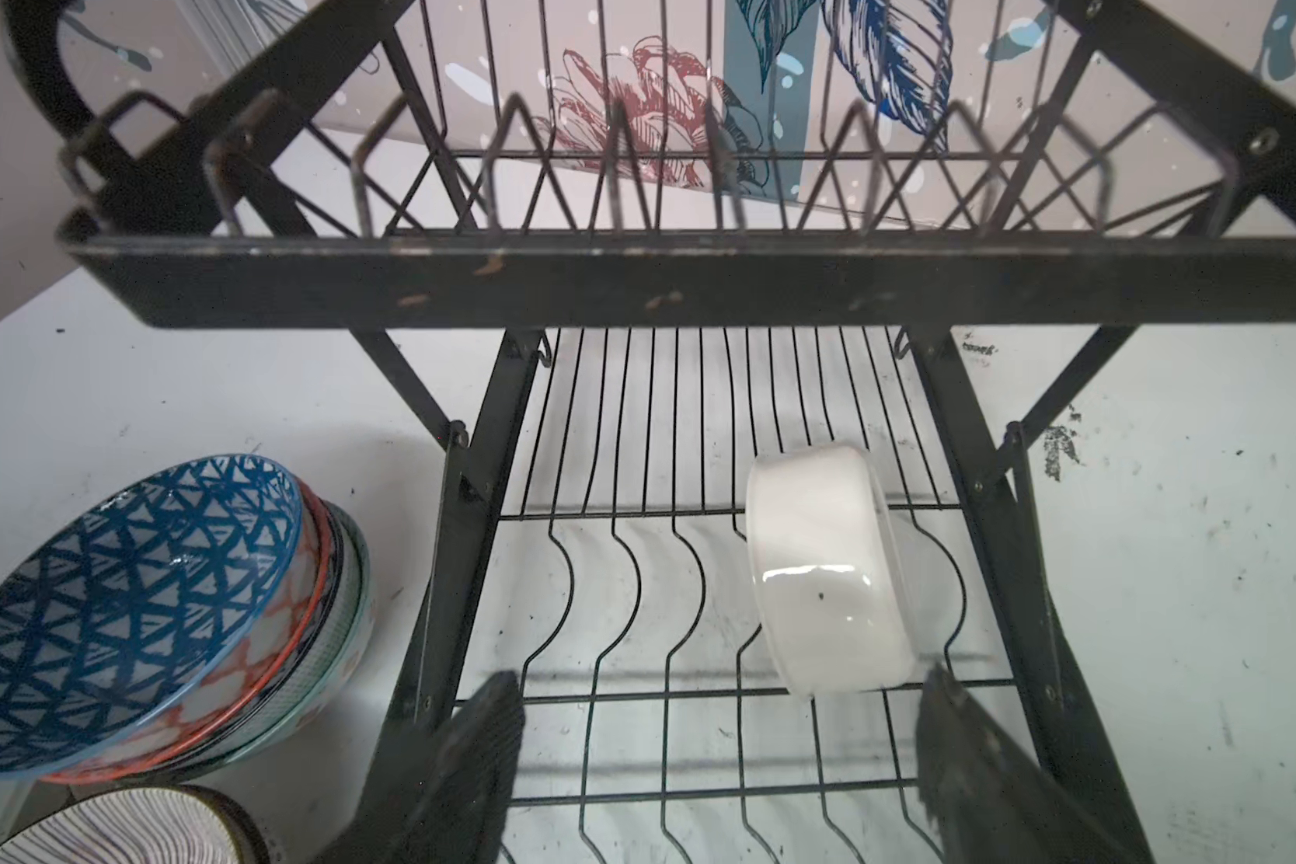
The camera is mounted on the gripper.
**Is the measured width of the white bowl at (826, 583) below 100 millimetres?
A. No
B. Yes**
B. Yes

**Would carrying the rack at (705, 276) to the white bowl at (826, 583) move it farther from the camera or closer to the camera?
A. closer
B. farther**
B. farther

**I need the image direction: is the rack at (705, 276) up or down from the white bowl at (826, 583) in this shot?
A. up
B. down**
A. up

